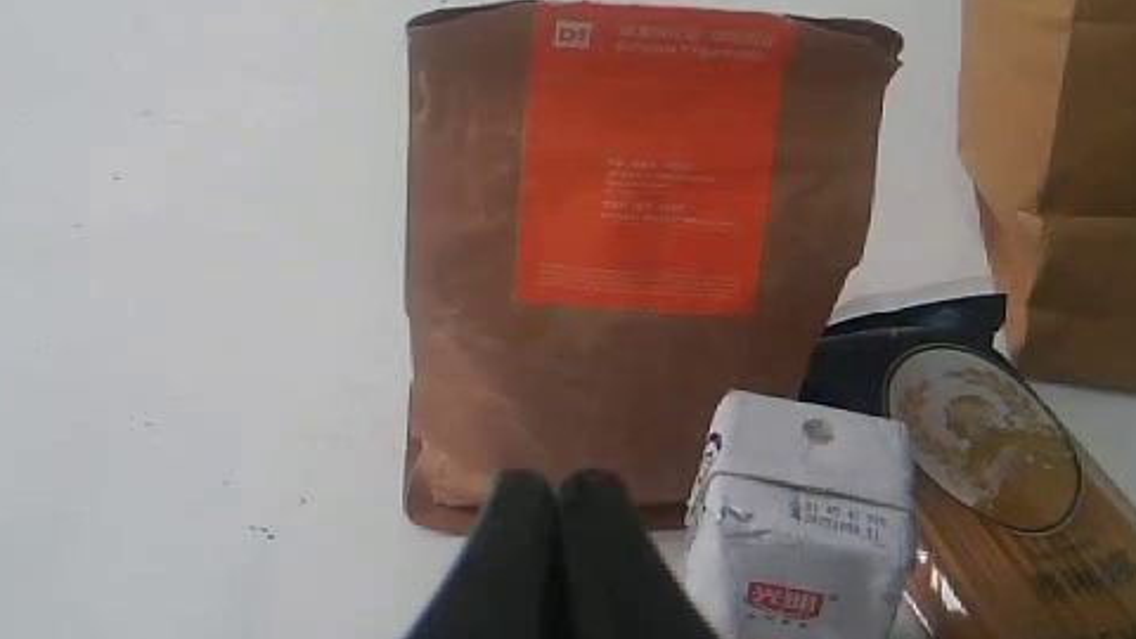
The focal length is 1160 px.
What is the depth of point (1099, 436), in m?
0.42
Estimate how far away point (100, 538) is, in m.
0.36
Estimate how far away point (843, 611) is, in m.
0.26
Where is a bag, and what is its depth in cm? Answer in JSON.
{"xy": [642, 181], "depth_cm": 30.2}
